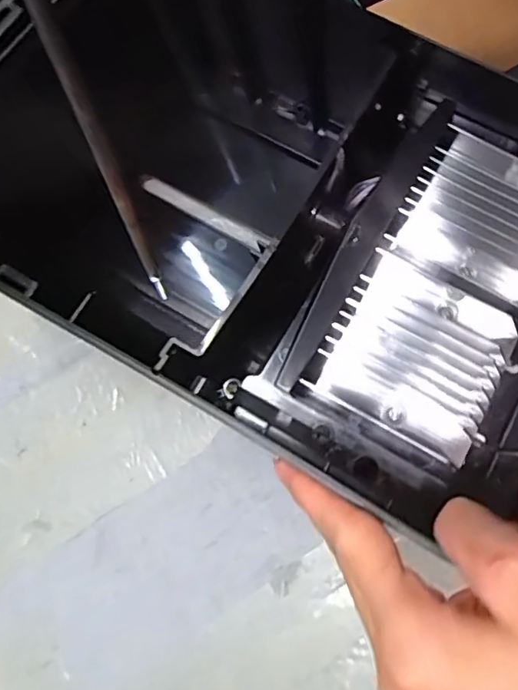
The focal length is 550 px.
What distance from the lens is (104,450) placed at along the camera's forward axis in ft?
1.172

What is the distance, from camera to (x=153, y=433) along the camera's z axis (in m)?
0.355

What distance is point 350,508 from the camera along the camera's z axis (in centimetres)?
20.1

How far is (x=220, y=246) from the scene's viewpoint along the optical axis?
36.2 centimetres

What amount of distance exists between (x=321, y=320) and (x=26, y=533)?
0.745ft

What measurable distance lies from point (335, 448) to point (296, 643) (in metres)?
0.138

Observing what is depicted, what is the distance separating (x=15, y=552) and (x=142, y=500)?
2.80 inches

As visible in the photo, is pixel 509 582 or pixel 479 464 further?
pixel 479 464

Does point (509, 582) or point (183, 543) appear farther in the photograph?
point (183, 543)

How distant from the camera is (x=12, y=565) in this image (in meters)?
0.354

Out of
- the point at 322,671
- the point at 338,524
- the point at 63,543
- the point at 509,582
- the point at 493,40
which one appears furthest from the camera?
the point at 493,40

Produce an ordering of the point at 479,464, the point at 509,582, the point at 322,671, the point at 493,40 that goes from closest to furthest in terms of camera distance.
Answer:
the point at 509,582, the point at 479,464, the point at 322,671, the point at 493,40

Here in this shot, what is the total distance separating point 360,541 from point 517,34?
0.929 meters

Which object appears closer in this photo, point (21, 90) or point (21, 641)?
point (21, 90)

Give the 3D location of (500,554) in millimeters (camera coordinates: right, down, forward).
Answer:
(73, 61, 165)

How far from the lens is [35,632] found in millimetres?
344

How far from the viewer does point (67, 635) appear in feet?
1.117

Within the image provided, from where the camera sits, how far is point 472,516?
0.183m

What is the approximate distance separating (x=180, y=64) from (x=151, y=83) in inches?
0.97

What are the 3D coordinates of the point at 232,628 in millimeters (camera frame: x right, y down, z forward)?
(-8, 145, 328)

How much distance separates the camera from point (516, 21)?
2.552 ft

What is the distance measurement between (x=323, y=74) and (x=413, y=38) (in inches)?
3.09

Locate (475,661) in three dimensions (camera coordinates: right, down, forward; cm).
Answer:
(6.2, 8.5, 15.9)
